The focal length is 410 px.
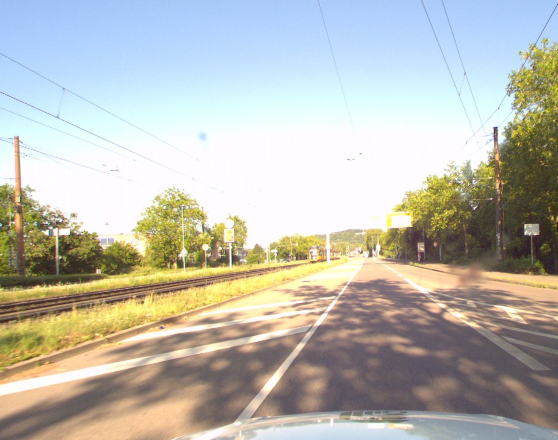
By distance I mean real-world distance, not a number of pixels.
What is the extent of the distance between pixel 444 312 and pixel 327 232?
48.3 m

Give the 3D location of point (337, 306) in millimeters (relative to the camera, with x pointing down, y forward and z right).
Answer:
(2549, 12103, 1810)

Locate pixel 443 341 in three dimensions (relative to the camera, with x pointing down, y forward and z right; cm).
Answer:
(207, 666, 287)

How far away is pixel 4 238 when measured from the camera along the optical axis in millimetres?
51527

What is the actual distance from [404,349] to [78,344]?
17.4 ft

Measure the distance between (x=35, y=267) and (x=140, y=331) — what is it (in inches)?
2004

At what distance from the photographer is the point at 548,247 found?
132 feet

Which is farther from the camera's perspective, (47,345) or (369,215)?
(369,215)

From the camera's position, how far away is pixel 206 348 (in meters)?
7.20

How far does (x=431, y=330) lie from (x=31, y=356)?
646cm

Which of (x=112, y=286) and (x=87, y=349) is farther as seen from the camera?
(x=112, y=286)

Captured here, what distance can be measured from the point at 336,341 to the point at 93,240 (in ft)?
192

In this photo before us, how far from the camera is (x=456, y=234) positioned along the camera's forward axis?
5667 centimetres

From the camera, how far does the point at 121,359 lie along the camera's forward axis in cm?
682

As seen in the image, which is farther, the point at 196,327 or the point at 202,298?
the point at 202,298

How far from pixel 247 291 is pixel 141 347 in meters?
8.94

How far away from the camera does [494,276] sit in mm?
22147

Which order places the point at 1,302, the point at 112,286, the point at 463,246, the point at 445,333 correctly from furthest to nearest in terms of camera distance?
1. the point at 463,246
2. the point at 112,286
3. the point at 1,302
4. the point at 445,333

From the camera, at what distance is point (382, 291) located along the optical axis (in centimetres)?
1673

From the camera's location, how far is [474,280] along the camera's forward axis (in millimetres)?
21271

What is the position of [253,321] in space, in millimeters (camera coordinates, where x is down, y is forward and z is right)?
(2390, 10054, -508)

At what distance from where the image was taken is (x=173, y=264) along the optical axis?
73430 mm

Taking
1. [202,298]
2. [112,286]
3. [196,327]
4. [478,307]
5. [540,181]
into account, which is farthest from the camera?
[540,181]
